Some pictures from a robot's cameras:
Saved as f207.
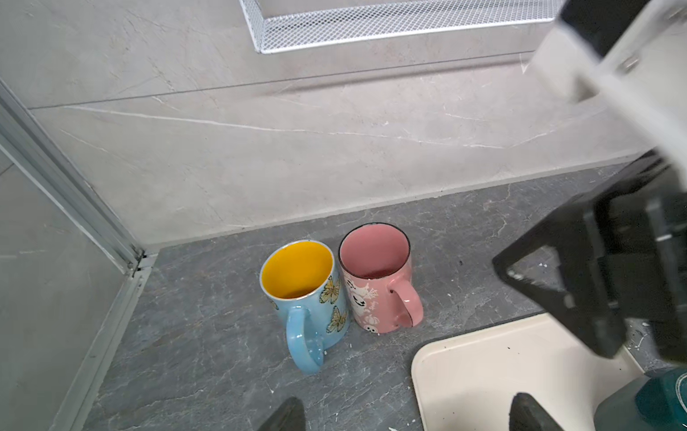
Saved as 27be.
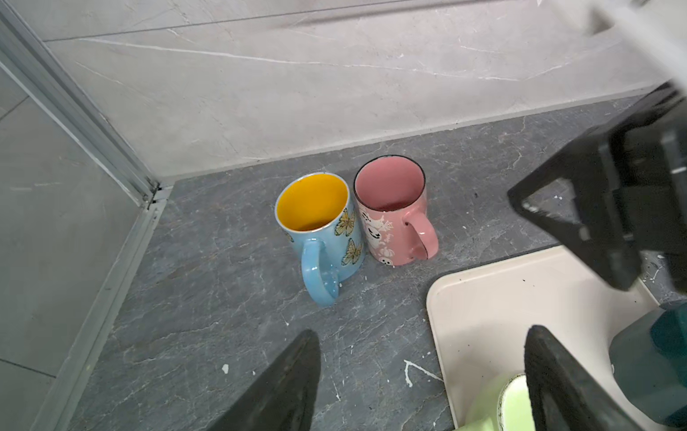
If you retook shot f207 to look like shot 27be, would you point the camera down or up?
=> down
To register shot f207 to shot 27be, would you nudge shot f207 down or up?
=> up
